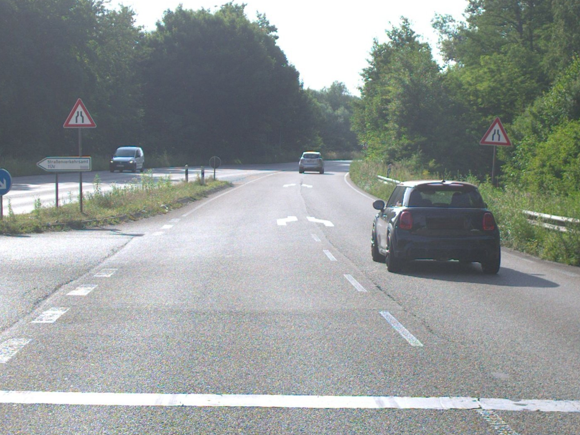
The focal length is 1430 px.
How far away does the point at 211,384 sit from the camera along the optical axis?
10.3 m

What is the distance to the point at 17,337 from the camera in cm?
1279

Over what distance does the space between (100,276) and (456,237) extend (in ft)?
17.1

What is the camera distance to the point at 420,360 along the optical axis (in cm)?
1187

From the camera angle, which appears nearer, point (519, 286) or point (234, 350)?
point (234, 350)

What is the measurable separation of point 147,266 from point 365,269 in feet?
11.1

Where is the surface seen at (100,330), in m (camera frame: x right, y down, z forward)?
(-1.79, 1.07, 13.54)

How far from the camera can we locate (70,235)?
3019cm

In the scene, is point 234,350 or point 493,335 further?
point 493,335

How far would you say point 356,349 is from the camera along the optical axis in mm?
12544

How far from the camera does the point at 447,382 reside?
34.6 ft

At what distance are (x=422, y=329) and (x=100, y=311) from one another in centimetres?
354

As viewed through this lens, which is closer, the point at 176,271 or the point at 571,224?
the point at 176,271

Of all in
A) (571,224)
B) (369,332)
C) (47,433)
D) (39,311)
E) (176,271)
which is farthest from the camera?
(571,224)

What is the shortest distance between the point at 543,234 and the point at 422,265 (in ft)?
25.9

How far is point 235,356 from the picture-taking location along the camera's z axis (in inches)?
471

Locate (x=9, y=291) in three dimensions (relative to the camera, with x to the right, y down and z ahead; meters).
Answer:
(-3.42, 0.89, 17.41)

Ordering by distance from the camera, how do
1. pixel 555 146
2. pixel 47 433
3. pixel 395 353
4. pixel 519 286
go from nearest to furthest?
pixel 47 433 < pixel 395 353 < pixel 519 286 < pixel 555 146

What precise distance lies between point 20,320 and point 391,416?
6.09 m

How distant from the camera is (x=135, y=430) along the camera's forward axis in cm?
846

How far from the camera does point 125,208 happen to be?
3835 centimetres

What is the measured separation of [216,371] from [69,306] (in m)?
5.22

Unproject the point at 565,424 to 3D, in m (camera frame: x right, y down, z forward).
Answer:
(1.71, 1.28, 8.97)
